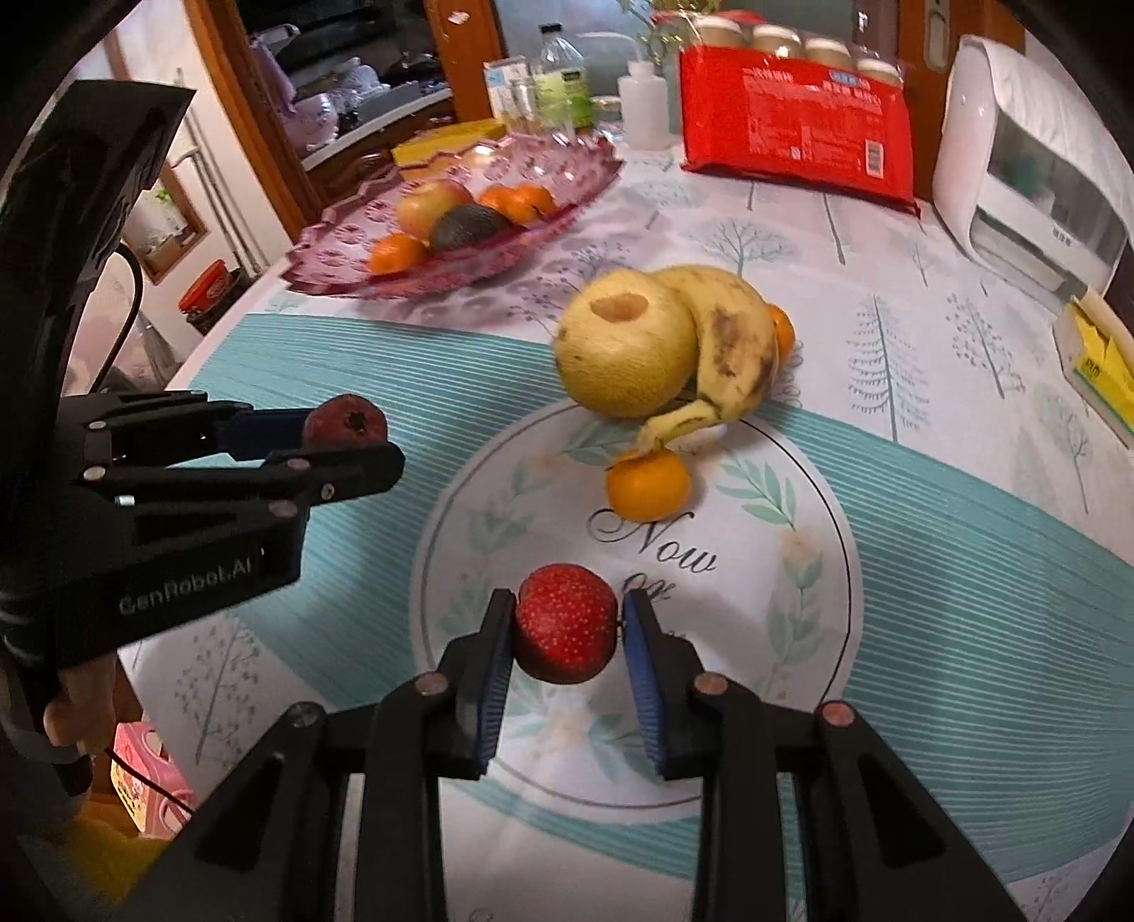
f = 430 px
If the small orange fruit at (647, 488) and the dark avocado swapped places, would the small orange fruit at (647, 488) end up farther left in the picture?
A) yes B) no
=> A
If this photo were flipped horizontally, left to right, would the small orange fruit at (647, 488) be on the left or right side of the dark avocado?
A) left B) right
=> A
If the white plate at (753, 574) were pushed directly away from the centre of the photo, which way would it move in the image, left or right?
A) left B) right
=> B
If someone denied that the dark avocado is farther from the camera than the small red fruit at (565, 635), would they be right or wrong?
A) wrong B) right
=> A
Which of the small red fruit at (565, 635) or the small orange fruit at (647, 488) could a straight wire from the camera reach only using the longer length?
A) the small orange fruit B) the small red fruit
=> A
